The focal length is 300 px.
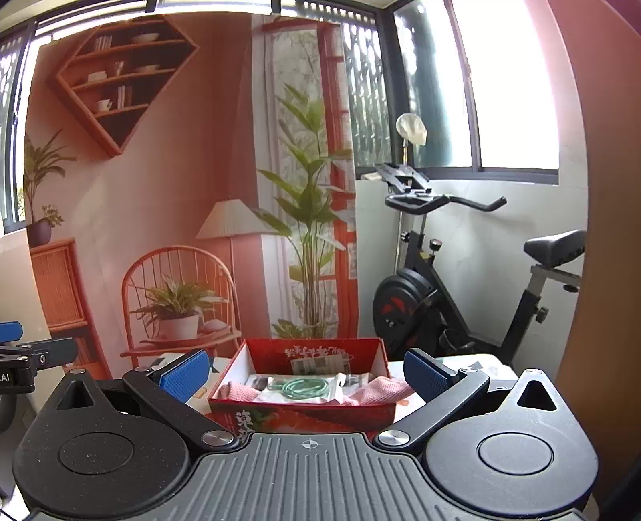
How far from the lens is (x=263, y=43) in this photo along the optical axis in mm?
904

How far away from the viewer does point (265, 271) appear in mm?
1123

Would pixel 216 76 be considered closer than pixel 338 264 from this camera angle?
Yes

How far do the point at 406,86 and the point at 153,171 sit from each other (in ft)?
5.325

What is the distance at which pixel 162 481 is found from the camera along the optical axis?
4.3cm

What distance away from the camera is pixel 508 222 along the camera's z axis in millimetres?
1051

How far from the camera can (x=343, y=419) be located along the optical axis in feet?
1.468

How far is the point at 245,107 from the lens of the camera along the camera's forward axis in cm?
95.2

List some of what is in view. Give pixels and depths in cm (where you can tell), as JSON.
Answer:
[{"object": "pink cloth", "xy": [244, 392], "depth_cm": 49.0}, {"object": "clear bag", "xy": [300, 386]}]

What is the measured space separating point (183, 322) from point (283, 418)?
725 mm

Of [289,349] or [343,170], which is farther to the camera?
[343,170]

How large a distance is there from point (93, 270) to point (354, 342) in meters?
0.902

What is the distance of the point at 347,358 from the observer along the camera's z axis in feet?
2.234

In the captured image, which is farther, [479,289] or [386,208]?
[386,208]

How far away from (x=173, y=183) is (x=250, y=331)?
0.631 metres

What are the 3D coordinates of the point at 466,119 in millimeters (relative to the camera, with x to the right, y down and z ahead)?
(828, -844, 1251)

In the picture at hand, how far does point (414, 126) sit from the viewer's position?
1.511 m

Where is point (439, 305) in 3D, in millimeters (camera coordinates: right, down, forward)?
(572, 110, 1233)
